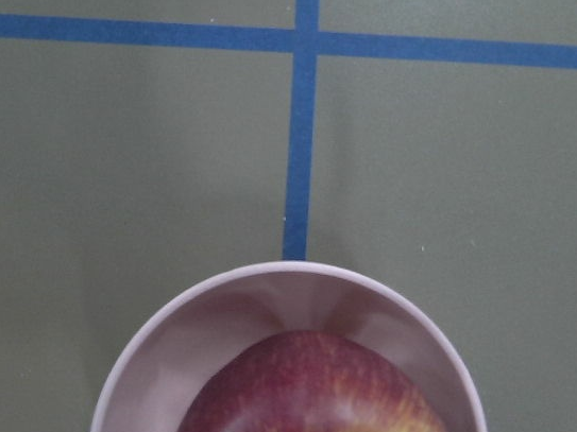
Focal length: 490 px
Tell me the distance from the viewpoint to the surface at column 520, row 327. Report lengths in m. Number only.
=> 0.211
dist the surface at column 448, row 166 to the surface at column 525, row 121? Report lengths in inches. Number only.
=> 1.5
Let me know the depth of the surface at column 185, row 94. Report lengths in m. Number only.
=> 0.205
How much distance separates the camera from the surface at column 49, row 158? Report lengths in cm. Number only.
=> 20.1
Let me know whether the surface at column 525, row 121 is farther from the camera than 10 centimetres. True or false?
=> true
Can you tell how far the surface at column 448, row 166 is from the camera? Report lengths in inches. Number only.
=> 8.3
